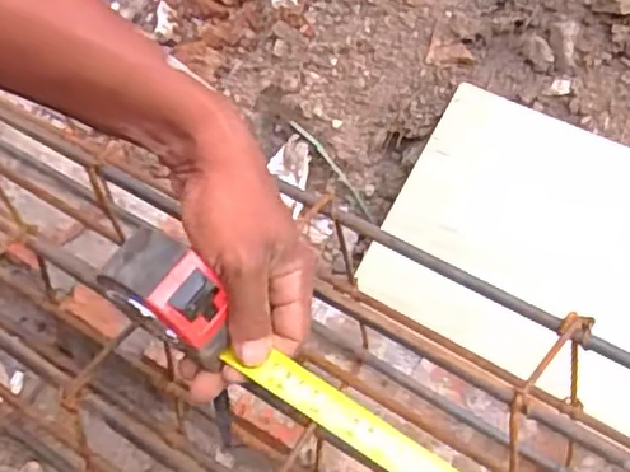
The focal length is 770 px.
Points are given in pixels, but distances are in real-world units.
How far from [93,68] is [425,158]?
393 millimetres

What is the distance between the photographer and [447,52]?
0.774m

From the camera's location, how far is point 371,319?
1.660ft

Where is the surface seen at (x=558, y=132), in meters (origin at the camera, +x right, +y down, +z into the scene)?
(0.229, -0.097, 0.695)

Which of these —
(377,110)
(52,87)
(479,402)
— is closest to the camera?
(52,87)

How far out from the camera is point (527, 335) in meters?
0.694

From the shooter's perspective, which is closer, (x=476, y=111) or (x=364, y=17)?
(x=476, y=111)

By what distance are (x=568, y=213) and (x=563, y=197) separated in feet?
0.051

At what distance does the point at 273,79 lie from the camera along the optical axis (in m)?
0.864

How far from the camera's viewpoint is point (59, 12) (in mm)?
404

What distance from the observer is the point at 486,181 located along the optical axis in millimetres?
730

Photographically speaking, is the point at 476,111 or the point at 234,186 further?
the point at 476,111

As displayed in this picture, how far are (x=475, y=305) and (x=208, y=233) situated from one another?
351 mm

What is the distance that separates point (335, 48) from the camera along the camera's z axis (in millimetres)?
833

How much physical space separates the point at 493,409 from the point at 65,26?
459mm

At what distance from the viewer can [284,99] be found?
2.770 ft

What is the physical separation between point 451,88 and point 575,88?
0.131 m

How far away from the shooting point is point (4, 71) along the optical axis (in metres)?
0.422

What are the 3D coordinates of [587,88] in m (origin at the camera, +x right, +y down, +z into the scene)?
(0.258, -0.140, 0.692)

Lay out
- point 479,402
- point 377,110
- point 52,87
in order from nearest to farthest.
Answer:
point 52,87 < point 479,402 < point 377,110

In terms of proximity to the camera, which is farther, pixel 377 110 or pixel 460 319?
pixel 377 110

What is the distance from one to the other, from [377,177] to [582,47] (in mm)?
249

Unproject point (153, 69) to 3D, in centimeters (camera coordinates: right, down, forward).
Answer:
(-8.4, -8.9, 42.2)
